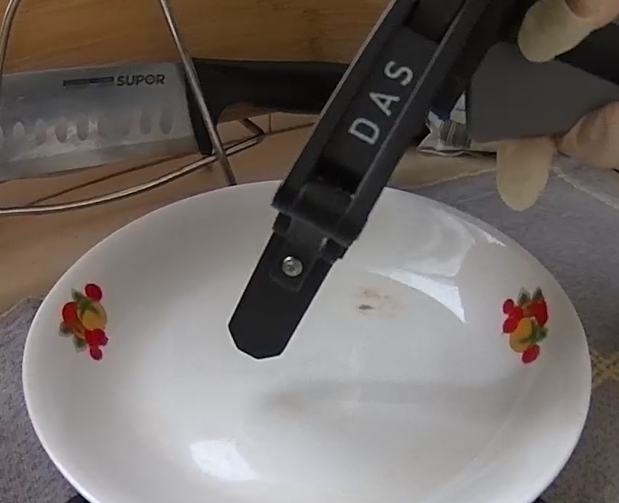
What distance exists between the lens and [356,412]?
161mm

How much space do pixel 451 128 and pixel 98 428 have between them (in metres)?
0.305

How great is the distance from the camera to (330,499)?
135 mm

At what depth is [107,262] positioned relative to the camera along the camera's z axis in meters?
0.186

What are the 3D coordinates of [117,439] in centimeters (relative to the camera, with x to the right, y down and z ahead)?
(-5.5, 5.1, 13.9)

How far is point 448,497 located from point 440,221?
0.114 metres

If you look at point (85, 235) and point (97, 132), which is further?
point (85, 235)

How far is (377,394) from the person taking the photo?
0.166 metres

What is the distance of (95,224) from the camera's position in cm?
27.8

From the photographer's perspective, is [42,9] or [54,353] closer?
[54,353]

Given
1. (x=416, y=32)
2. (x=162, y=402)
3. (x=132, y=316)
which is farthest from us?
(x=132, y=316)

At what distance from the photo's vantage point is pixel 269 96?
0.258m

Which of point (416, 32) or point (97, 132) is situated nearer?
point (416, 32)

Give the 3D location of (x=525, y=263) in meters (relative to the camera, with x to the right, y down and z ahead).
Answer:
(0.075, 0.002, 0.179)

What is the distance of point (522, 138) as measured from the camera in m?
0.170

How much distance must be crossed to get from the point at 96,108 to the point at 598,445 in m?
0.240

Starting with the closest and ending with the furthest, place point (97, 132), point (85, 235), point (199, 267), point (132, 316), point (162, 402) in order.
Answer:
point (162, 402) < point (132, 316) < point (199, 267) < point (97, 132) < point (85, 235)

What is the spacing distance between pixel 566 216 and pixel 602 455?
0.177m

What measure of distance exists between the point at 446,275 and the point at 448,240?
1.5cm

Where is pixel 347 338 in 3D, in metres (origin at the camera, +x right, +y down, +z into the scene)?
(0.013, 0.030, 0.189)

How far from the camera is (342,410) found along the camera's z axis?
6.38 inches

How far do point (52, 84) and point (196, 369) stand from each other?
14.0 cm

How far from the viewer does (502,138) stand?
0.168 meters
